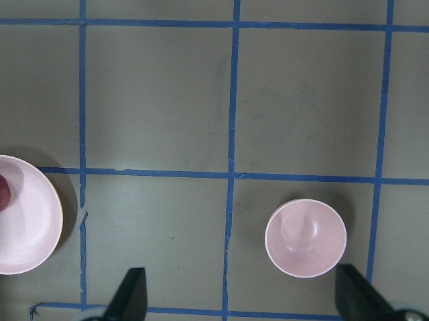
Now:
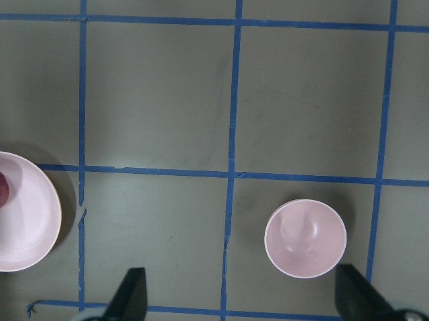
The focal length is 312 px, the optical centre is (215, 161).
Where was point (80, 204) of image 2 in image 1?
[81, 207]
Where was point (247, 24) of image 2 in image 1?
[245, 26]
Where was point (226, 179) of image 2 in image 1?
[226, 180]
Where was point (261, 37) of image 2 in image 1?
[259, 39]
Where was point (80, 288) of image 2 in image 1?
[82, 290]
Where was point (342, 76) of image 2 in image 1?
[340, 76]
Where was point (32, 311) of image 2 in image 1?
[34, 313]
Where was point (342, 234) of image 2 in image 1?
[342, 233]
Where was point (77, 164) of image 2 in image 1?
[78, 167]
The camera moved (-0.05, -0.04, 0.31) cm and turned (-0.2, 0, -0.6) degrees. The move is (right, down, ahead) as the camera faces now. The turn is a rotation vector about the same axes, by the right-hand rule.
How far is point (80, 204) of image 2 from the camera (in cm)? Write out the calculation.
Match in image 1: (81, 207)
Lens distortion: small
With the camera's turn undone = (81, 207) rotated by (0.2, 0, 0.6) degrees = (81, 204)
Parallax in x = 81 - 80 = 1 px, too small to triangulate
Depth by eye ≈ 51.6 cm
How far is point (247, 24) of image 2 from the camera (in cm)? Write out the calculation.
Match in image 1: (245, 26)
Lens distortion: small
With the camera's turn undone = (245, 26) rotated by (0.2, 0, 0.6) degrees = (246, 25)
Parallax in x = 246 - 247 = -1 px, too small to triangulate
Depth by eye ≈ 47.6 cm
